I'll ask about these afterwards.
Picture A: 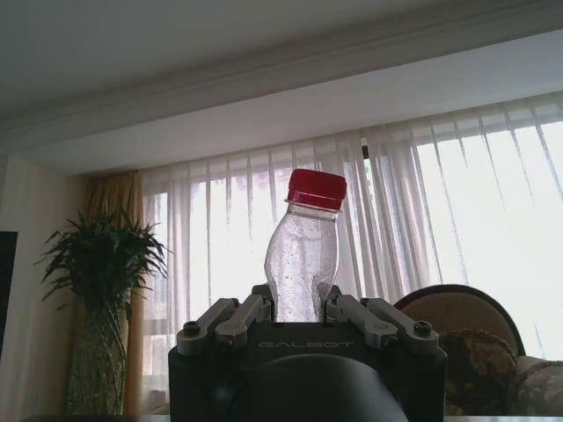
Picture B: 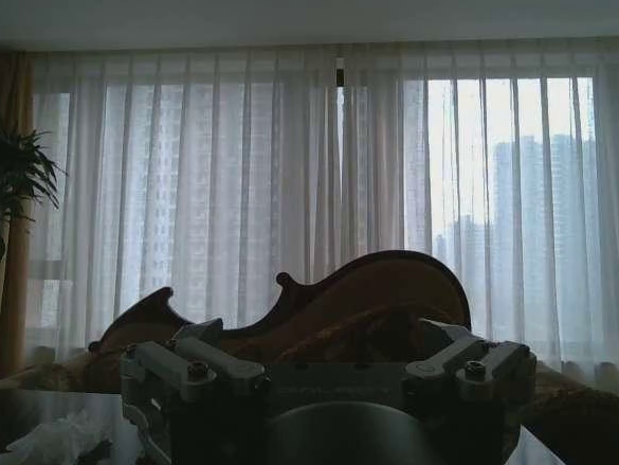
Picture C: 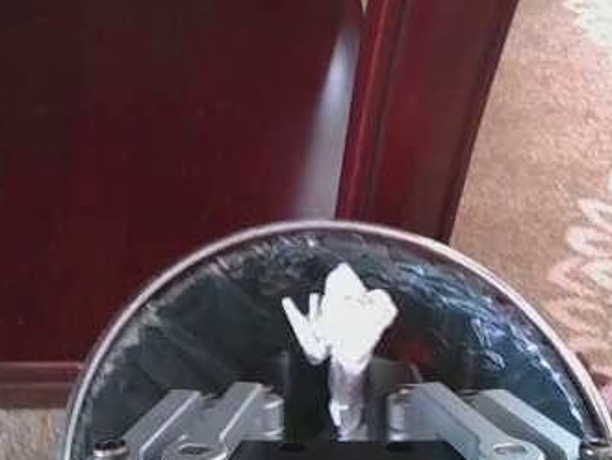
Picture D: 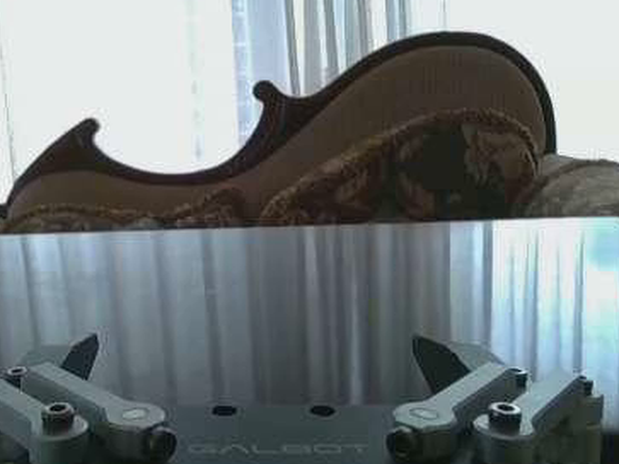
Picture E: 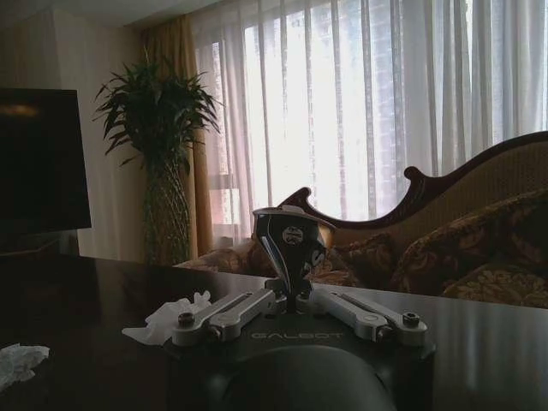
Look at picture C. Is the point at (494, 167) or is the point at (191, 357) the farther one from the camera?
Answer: point at (494, 167)
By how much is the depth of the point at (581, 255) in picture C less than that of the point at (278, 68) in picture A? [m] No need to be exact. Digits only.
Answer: 1.3
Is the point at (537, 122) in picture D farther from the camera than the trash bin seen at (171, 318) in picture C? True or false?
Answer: True
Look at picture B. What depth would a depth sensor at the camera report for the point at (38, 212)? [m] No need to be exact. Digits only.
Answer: 2.6
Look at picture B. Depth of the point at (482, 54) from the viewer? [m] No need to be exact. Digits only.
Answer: 2.5
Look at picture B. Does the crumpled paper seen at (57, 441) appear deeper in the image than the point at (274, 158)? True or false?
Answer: False
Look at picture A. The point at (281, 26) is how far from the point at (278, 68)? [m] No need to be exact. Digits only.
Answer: 0.2
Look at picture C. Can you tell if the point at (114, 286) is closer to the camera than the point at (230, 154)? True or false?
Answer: True
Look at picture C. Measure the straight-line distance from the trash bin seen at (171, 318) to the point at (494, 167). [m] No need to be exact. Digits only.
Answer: 0.5
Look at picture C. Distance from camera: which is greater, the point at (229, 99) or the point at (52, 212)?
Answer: point at (229, 99)
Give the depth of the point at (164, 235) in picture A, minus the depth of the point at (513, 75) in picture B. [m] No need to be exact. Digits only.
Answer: 0.5
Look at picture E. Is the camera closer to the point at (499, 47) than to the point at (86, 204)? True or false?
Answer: True
